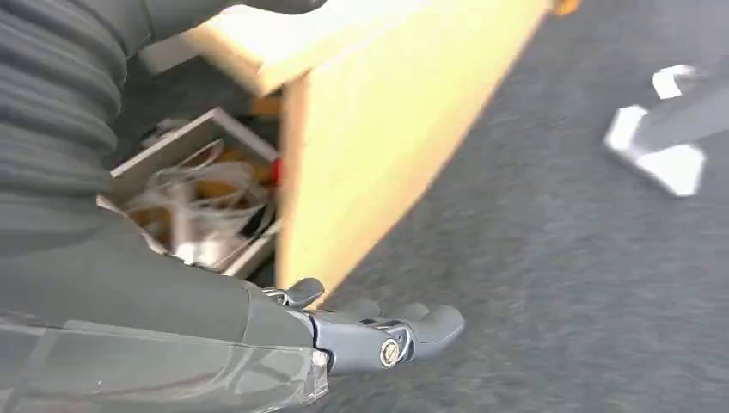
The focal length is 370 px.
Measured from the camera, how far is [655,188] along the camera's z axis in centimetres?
131.7

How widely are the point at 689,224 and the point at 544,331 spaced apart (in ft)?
2.538

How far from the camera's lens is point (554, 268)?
1046 millimetres

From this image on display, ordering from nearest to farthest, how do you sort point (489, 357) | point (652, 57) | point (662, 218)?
point (489, 357)
point (662, 218)
point (652, 57)

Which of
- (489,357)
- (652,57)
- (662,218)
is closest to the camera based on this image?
(489,357)

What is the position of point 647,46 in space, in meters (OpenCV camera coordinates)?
(1.407, -0.814, 1.834)

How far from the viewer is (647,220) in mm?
1227

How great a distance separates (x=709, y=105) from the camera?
1.085m

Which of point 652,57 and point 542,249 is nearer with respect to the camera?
point 542,249

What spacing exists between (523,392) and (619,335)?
34.5 cm

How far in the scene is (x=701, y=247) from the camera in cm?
121.6

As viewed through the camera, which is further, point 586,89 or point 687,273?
point 586,89

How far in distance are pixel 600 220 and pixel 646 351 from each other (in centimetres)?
39.9

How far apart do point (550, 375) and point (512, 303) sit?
183 millimetres

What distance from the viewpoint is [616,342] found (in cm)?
96.3

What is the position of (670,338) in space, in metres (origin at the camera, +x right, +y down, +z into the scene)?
(0.834, 0.353, 1.004)

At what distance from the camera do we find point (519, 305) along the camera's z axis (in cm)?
96.0

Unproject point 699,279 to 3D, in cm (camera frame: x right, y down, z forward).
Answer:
(103.3, 21.6, 113.9)

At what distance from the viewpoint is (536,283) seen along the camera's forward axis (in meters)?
1.005

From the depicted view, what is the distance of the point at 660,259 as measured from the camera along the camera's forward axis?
3.766 feet

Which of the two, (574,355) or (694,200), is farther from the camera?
(694,200)

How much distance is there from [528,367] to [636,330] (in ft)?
1.198

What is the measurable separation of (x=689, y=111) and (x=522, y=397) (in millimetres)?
1007
